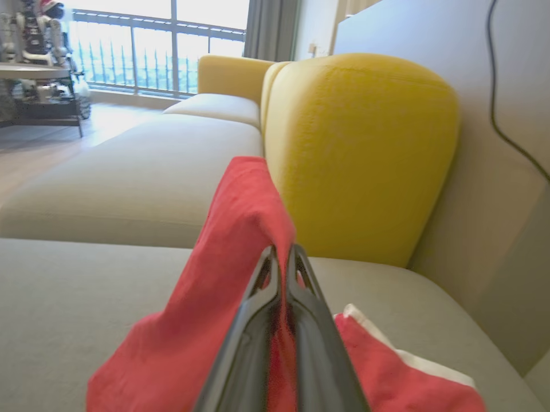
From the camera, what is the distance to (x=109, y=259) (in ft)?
1.29

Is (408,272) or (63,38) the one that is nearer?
(408,272)

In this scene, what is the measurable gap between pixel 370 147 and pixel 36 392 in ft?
1.64

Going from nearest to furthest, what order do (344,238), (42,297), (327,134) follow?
(42,297) < (327,134) < (344,238)

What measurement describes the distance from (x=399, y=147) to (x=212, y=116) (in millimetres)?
1298

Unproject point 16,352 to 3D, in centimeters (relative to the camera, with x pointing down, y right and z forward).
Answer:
(13.3, -23.3, 24.9)

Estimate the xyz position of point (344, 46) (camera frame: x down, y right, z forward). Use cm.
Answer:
(-77.2, 33.7, 135.5)

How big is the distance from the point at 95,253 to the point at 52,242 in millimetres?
74

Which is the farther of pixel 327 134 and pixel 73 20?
pixel 73 20

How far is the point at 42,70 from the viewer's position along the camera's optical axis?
5.786 ft

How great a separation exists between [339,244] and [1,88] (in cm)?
302.0

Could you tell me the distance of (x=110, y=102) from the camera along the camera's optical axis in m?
3.39

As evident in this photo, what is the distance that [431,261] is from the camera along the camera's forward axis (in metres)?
0.54

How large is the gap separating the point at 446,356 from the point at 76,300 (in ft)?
1.41

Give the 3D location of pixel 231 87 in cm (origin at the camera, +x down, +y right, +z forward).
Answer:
(-104.6, -38.5, 251.3)

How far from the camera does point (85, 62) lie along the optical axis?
330.4 centimetres

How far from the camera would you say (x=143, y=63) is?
131.74 inches

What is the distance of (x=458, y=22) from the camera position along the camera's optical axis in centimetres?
52.3

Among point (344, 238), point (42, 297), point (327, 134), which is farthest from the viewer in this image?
point (344, 238)

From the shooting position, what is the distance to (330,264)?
1.556ft

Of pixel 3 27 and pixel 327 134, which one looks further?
pixel 3 27

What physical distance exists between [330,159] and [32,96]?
295.3 centimetres

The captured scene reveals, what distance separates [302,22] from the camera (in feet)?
8.72
